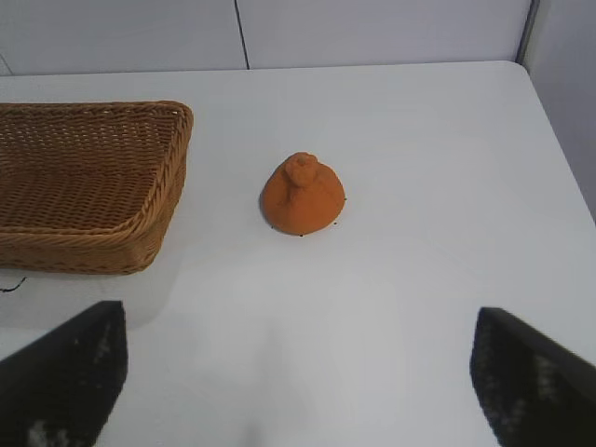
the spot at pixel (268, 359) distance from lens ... 386 mm.
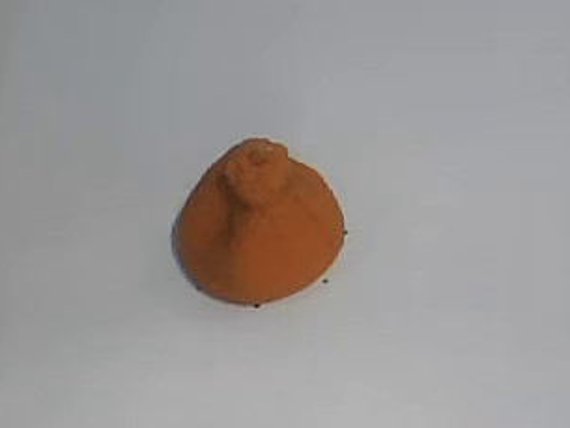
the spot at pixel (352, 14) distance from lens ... 672 mm.
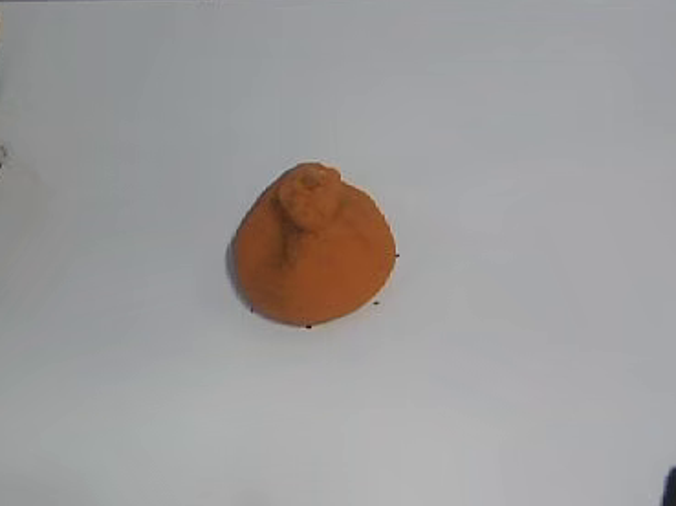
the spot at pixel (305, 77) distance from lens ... 640 mm.
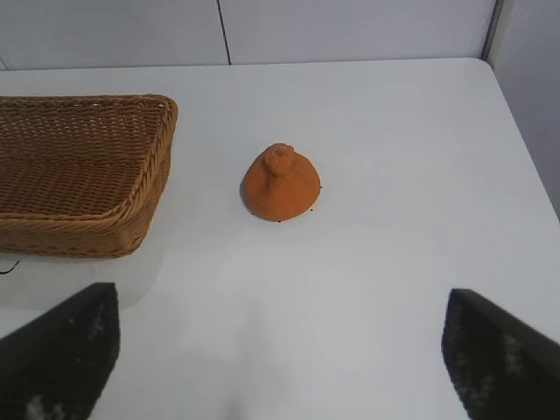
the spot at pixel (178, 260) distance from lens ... 448 mm.
